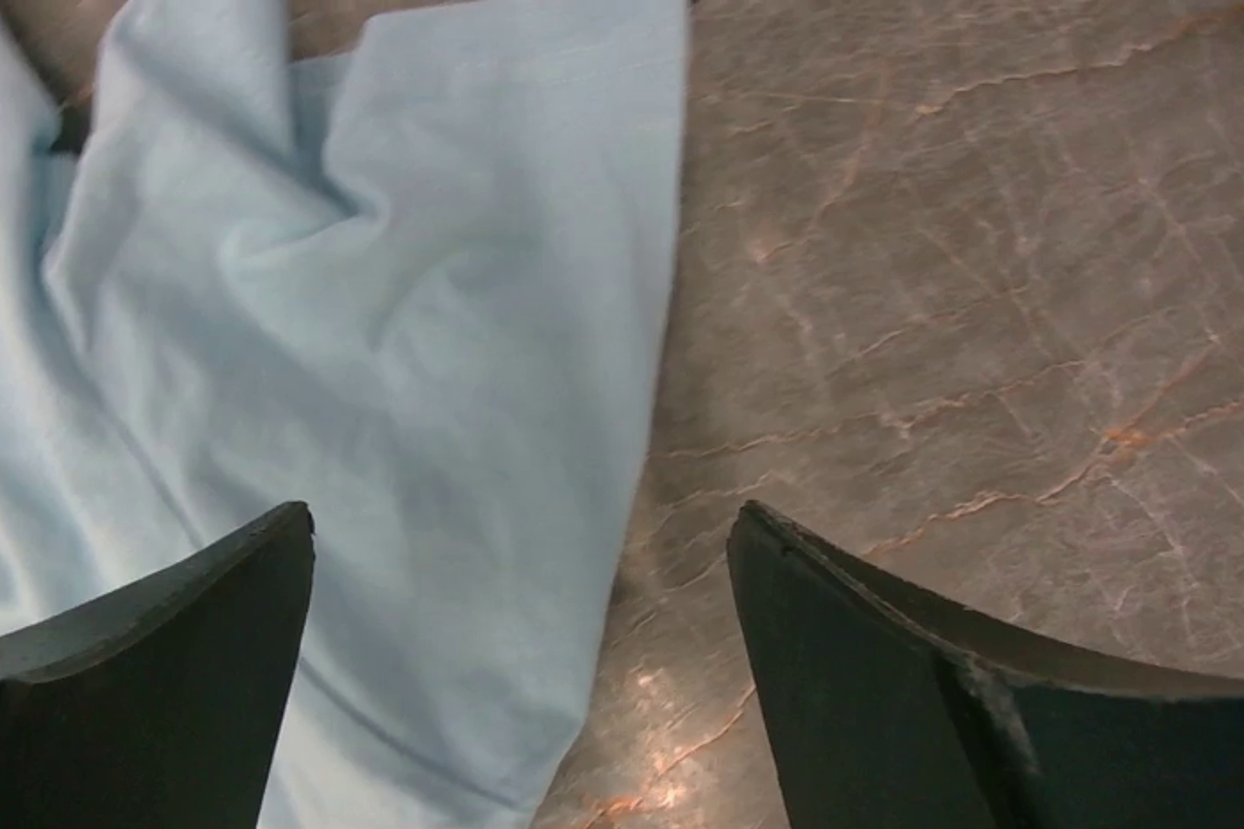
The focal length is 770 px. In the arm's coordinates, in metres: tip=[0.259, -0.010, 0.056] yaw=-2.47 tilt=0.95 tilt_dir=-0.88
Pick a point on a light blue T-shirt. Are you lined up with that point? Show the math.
Light blue T-shirt: pixel (314, 301)
Where the gripper would land if lowered straight down: (527, 505)
Offset right in the image ≈ -0.054 m
Offset up in the image ≈ 0.052 m
Image right, in the arm's axes = (cos(yaw), sin(yaw)) = (cos(-2.47), sin(-2.47)) = (-0.783, -0.622)
Image up, in the arm's axes = (-sin(yaw), cos(yaw)) = (0.622, -0.783)
Move = offset right * image right + offset up * image up = -0.054 * (-0.783, -0.622) + 0.052 * (0.622, -0.783) = (0.075, -0.007) m
Goal = tip + move = (0.259, -0.010) + (0.075, -0.007) = (0.334, -0.017) m
Length of the move = sqrt(0.075^2 + (-0.007)^2) = 0.075 m
Lined up (within 0.02 m)? 0.075 >= 0.02, so no
